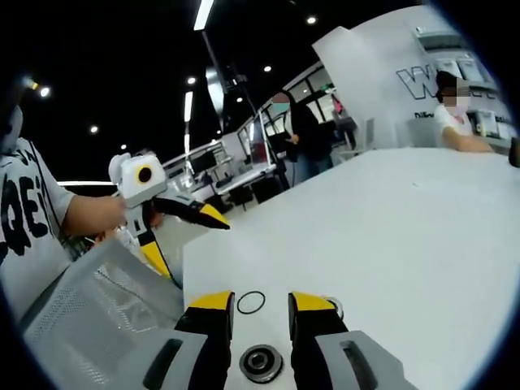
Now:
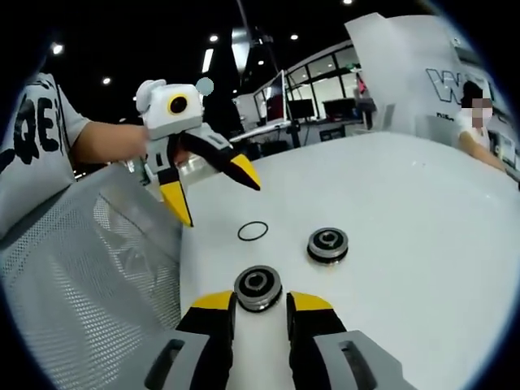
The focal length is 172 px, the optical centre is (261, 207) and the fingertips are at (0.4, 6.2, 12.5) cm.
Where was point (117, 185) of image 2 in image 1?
[112, 258]
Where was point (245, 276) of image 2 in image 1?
[248, 356]
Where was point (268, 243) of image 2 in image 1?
[266, 313]
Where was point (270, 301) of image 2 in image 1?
[273, 375]
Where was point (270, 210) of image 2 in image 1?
[266, 265]
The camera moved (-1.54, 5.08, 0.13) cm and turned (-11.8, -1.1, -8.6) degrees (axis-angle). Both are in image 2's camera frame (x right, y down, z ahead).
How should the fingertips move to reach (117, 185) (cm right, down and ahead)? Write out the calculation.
In image 1: (112, 258)
Lens distortion: too large to triangulate
Depth ≈ 20.4 cm
Right of the camera ≈ -23.2 cm
Down from the camera ≈ -3.5 cm
Offset = (right, down, depth) - fingertips = (-23.2, -3.5, 20.4) - (0.4, 6.2, 12.5) = (-23.6, -9.7, 7.9) cm
If I closed now, would that point be between the fingertips? no
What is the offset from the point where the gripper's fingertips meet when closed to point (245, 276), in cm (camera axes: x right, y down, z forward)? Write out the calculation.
In image 1: (248, 356)
Lens distortion: too large to triangulate
Depth ≈ 14.6 cm
Right of the camera ≈ -1.4 cm
Down from the camera ≈ 6.3 cm
Offset = (right, down, depth) - fingertips = (-1.4, 6.3, 14.6) - (0.4, 6.2, 12.5) = (-1.8, 0.1, 2.1) cm
If I closed now, would that point be between the fingertips? no
